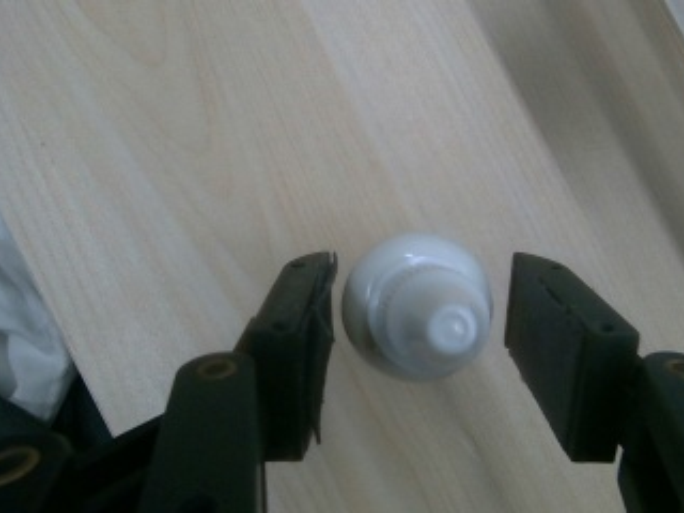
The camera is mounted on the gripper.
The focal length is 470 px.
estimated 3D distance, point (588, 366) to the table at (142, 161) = 131 millimetres.
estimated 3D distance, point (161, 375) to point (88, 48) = 101 millimetres.
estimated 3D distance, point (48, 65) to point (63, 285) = 66 millimetres.
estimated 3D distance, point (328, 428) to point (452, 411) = 38 millimetres.
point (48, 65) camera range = 146 millimetres.
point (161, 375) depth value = 142 millimetres.
